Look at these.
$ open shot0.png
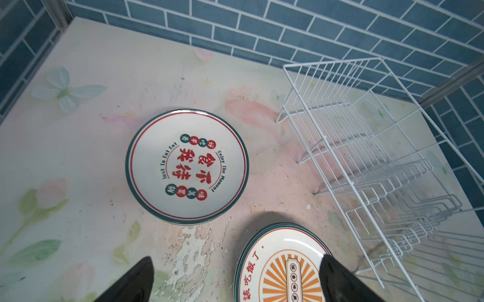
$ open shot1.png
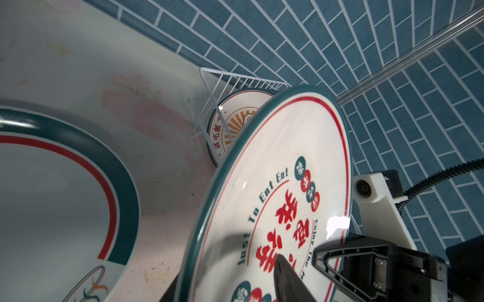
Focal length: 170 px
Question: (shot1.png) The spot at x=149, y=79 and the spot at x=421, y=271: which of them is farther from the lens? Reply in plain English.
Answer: The spot at x=149, y=79, it's more distant.

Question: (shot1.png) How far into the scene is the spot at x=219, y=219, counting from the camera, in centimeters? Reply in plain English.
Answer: Roughly 7.1 cm.

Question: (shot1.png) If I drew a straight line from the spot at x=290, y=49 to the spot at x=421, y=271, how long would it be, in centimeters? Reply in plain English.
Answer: It's about 51.6 cm.

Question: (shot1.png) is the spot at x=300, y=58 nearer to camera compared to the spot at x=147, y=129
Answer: Nope.

